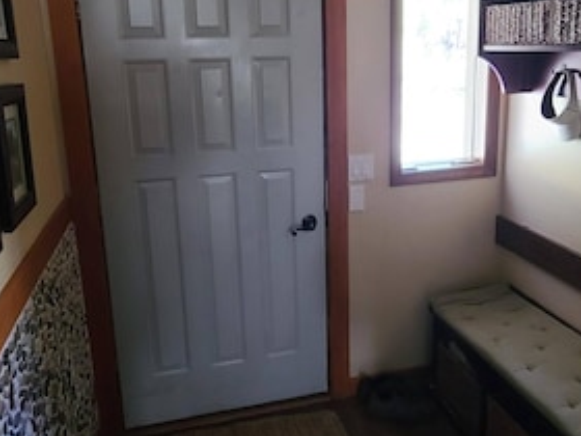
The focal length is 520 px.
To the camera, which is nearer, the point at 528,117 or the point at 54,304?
the point at 54,304

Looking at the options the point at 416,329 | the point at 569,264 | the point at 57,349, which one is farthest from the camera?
the point at 416,329

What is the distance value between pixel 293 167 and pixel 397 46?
0.65 m

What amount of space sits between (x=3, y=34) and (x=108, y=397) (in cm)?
148

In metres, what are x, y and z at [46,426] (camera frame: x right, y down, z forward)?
(-0.65, 0.55, 1.50)

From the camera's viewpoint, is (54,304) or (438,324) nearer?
(54,304)

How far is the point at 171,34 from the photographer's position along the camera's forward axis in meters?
1.85

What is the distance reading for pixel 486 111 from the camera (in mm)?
2212

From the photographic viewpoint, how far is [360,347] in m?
2.42

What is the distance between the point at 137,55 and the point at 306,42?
63 centimetres

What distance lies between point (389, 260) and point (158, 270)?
38.8 inches

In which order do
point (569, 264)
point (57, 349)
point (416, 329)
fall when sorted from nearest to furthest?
1. point (57, 349)
2. point (569, 264)
3. point (416, 329)

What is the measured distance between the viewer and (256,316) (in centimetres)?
226

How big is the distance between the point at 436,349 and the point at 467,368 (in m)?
0.27

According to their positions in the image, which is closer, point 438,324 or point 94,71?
point 94,71

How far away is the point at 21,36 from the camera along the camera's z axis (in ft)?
4.92

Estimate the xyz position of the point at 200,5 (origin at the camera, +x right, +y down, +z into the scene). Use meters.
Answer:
(-0.32, -0.79, 1.84)

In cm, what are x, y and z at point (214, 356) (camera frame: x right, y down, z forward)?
(-31, 56, 228)

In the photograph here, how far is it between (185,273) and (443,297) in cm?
114

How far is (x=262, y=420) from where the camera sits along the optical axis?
2.33m

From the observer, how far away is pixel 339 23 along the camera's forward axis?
1.93 m

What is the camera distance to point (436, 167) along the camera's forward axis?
2267 millimetres

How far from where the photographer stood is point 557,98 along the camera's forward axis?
1765 mm
